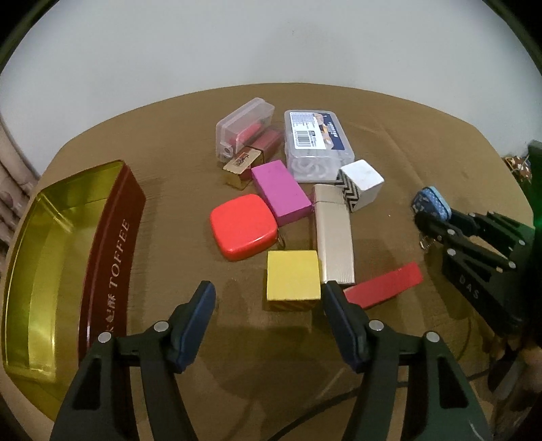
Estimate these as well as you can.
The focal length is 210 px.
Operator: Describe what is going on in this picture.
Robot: A black gripper reaches in from the bottom of the view toward a group of small, colorful objects. The group includes blocks and clear plastic boxes, with an open container on the left. Another black robotic arm is on the right, near a small blue and white item.
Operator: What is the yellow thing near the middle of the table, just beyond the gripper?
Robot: A yellow block
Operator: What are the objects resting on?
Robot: They are resting on a brown table with a rounded far edge.
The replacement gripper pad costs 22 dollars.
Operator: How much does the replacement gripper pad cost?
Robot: The replacement gripper pad costs 22 dollars.
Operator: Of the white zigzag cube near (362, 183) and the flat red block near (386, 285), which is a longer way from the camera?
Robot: the white zigzag cube
